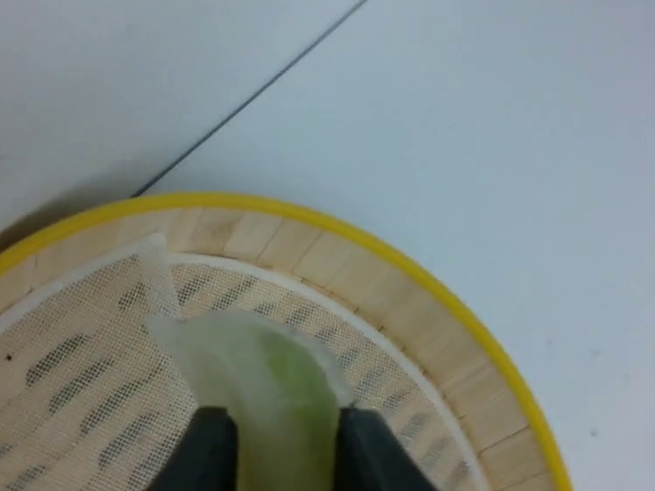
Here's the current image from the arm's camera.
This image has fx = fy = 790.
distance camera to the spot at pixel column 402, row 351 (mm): 340
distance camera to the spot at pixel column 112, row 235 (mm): 294
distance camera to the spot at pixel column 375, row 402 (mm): 324
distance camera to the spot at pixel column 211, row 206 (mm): 299
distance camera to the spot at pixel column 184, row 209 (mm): 297
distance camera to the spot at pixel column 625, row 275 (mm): 505
